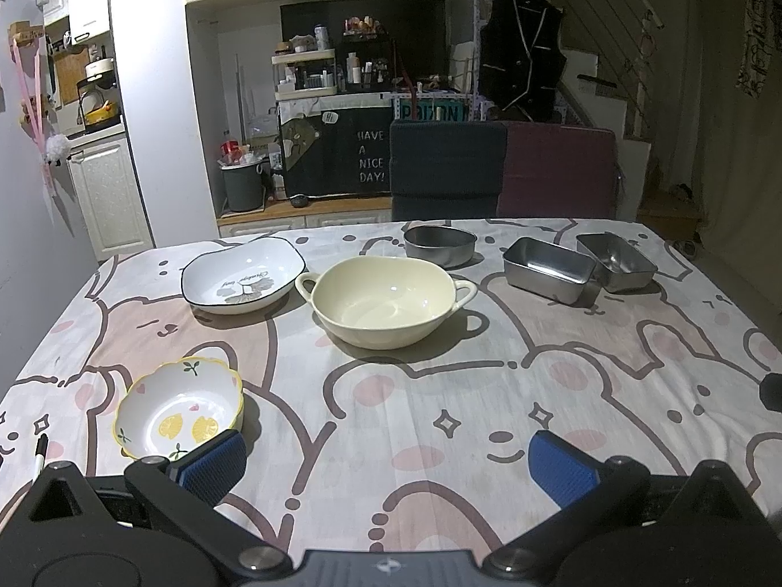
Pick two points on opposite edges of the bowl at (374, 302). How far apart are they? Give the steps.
Actual size ≈ 18.8 cm
Opposite edges: (305, 298), (461, 307)
Size in the image = √((461 − 305)² + (307 − 298)²) = 156 px
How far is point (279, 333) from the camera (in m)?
0.555
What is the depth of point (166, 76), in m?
1.689
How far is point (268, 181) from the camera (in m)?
2.318
